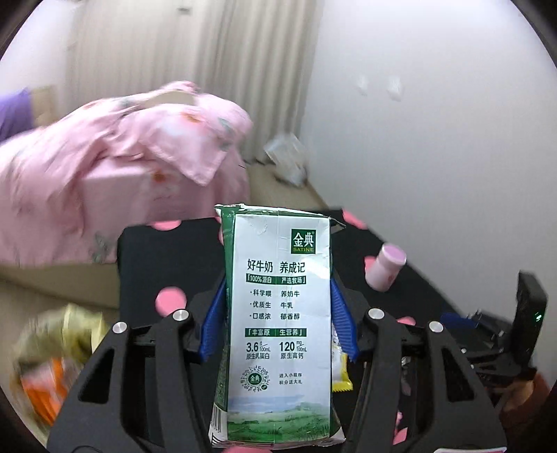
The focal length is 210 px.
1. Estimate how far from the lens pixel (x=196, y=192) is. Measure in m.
0.44
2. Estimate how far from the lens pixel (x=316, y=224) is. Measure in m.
0.11
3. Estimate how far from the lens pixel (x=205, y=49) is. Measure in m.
1.47
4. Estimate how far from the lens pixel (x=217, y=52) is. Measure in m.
1.52
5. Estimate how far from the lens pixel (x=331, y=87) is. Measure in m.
1.40
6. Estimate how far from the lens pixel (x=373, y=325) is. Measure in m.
0.07
